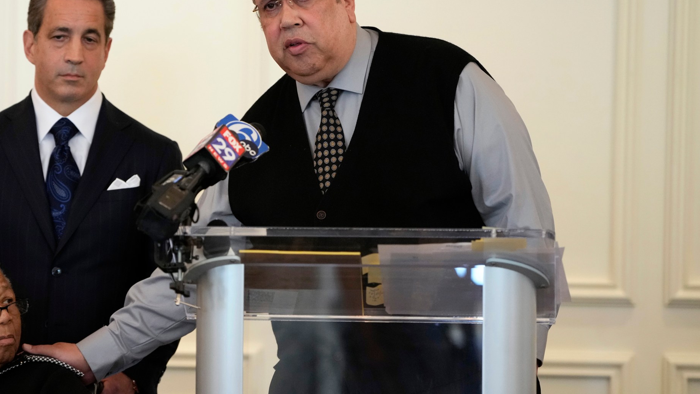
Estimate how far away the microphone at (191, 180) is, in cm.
457.1
